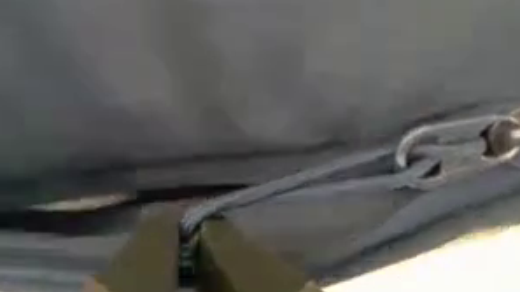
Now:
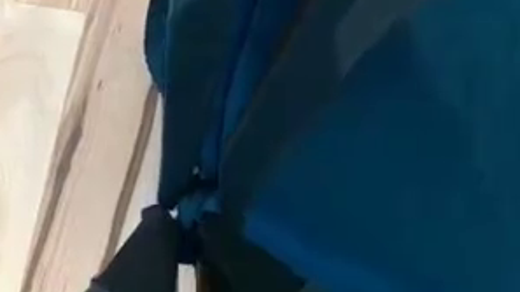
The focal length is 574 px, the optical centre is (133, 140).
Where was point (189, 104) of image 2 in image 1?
moved
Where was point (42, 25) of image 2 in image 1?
out of view
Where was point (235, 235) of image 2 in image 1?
on the gripper
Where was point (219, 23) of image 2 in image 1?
moved
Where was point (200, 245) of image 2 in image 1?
on the gripper
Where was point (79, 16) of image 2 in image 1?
out of view
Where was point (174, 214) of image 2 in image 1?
on the gripper
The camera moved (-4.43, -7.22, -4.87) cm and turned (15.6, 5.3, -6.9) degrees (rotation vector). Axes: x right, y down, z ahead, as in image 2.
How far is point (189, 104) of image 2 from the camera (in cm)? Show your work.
Match in image 1: it moved, so can't triangulate
Depth by eye: about 10.0 cm
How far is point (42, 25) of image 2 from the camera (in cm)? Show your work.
Match in image 1: out of view, so can't triangulate
Depth by eye: about 29.3 cm
